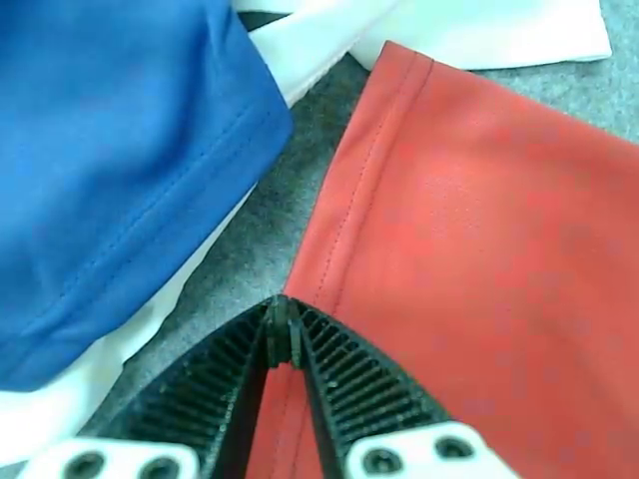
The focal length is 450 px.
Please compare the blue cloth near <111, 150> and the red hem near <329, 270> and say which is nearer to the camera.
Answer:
blue cloth
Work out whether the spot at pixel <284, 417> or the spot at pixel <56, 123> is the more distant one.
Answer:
spot at pixel <284, 417>
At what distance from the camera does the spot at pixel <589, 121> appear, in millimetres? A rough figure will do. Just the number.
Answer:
168
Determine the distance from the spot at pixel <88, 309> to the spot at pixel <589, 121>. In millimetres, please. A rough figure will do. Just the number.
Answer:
178
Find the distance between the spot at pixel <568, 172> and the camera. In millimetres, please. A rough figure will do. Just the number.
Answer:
154
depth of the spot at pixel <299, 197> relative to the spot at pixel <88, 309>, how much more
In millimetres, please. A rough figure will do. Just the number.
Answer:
44
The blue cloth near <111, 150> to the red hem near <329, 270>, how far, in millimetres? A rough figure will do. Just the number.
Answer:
73
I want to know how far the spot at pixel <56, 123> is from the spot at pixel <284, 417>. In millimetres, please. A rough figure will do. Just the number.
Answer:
103
